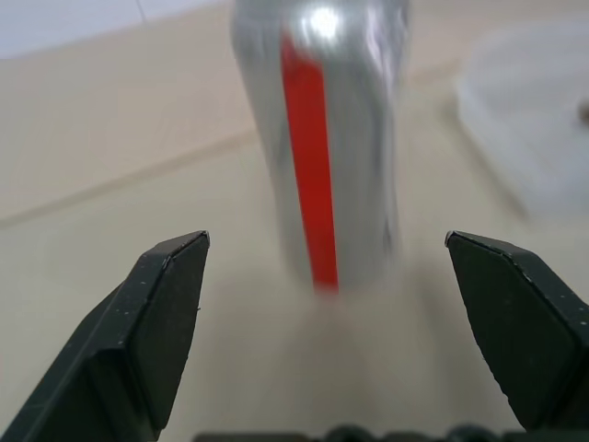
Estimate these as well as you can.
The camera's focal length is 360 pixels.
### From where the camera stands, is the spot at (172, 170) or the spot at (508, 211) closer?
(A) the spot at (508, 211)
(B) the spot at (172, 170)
(A) the spot at (508, 211)

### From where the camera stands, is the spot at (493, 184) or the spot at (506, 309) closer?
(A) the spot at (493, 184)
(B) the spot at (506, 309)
(B) the spot at (506, 309)

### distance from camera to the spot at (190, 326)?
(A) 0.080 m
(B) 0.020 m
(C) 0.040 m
(A) 0.080 m

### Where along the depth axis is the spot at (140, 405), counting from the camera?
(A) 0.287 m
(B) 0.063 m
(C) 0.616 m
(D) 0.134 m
(B) 0.063 m

